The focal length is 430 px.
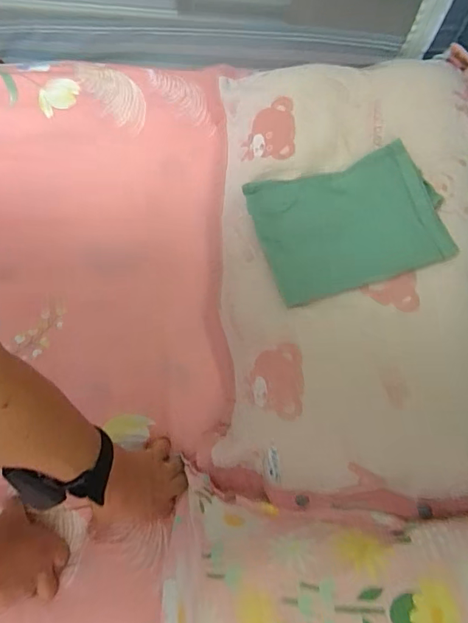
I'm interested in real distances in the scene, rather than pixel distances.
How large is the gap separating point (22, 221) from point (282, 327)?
1.205 ft

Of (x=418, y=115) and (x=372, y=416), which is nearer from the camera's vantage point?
(x=372, y=416)

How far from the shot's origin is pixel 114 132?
57.5 centimetres

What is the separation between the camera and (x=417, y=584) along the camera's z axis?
40.2 cm

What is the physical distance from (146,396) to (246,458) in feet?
0.493

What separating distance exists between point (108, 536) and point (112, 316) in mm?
259

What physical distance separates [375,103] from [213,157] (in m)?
0.214

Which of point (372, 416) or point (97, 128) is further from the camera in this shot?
point (97, 128)

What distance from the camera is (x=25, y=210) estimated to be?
55.9 cm

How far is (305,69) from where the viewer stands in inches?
20.78

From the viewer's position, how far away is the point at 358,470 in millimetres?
444

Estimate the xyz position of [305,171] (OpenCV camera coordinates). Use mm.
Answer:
(87, -171, 510)

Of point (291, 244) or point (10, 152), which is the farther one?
point (10, 152)

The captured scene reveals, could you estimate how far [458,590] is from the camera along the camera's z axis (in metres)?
0.401

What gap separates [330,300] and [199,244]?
0.184m

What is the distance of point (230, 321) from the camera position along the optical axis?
512 mm

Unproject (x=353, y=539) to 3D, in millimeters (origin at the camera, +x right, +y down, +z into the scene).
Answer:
(113, 213, 421)

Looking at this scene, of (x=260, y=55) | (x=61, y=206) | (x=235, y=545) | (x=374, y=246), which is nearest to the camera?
(x=235, y=545)

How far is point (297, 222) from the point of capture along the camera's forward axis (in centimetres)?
48.7

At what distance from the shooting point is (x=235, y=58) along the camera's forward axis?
643 mm

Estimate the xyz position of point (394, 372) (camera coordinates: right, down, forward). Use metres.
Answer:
(0.168, 0.062, 0.458)

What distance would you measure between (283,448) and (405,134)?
1.251 feet

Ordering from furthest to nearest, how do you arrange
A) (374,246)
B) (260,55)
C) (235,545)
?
1. (260,55)
2. (374,246)
3. (235,545)
